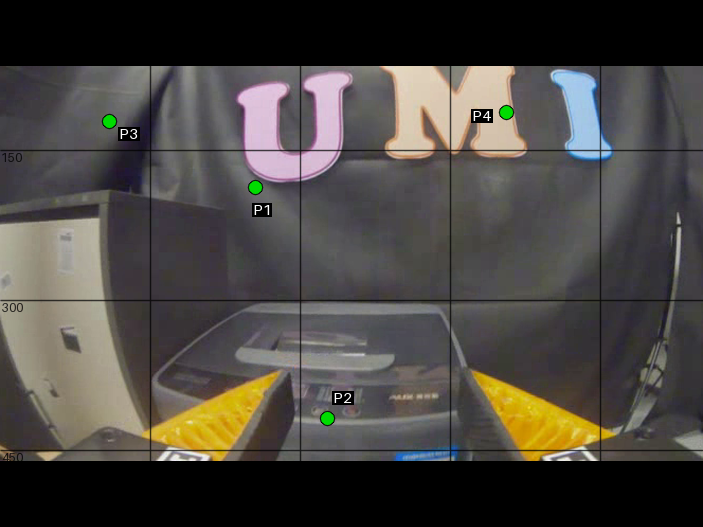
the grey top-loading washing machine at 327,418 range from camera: 12 in
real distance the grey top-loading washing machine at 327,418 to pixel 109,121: 34 in
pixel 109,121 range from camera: 25 in
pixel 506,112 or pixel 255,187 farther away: pixel 255,187
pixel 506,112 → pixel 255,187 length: 25 in
